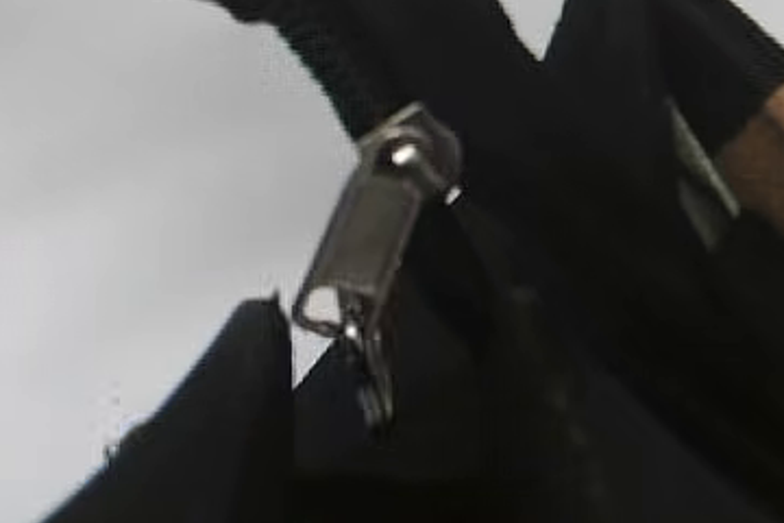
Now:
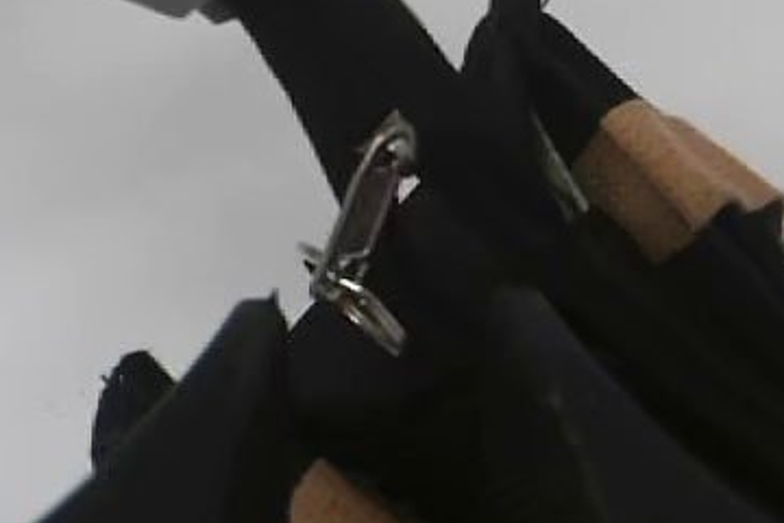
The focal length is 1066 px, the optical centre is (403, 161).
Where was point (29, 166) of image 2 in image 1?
[49, 151]
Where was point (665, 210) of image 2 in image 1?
out of view
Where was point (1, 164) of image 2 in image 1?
[18, 149]
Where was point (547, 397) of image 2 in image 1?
on the gripper
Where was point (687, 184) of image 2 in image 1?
out of view
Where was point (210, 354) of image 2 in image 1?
on the gripper
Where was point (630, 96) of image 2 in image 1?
out of view
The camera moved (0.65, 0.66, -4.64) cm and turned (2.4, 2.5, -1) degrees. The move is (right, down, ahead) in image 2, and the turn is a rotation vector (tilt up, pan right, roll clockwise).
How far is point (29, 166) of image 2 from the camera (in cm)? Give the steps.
In image 1: (49, 151)
Lens distortion: small
Corrected for the turn = (49, 151) rotated by (-2.4, -2.5, 1) degrees = (-4, 189)
Shift in x = -4 - 29 = -33 px
Pixels from centre = -4 - 403 = -407 px
Depth = (focal length * move right - pixels from centre * move ahead) / shift = (1066 * 0.65 - (-407) * (-4.64)) / (-33) = (692.9 - 1888.48) / (-33) = -1195.58 / (-33) = 36.2 cm
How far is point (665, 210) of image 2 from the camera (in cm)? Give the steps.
In image 1: out of view, so can't triangulate
Depth by eye: about 18.6 cm
